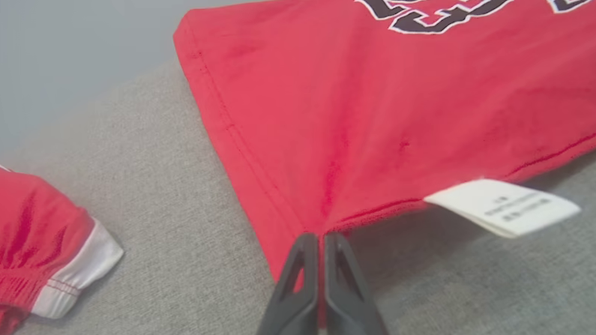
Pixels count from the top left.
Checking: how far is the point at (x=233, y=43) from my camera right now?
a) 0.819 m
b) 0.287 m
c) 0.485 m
b) 0.287 m
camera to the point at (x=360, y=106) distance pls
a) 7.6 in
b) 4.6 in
a) 7.6 in
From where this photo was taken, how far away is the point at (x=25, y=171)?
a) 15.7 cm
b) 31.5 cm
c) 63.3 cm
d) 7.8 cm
b) 31.5 cm
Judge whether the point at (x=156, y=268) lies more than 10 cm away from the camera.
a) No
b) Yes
b) Yes
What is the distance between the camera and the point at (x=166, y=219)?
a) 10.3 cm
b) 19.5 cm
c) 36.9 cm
b) 19.5 cm
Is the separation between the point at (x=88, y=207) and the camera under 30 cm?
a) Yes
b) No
a) Yes
